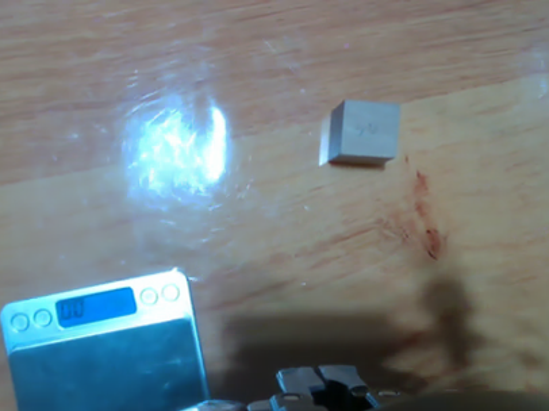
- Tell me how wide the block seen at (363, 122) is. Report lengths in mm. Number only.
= 32
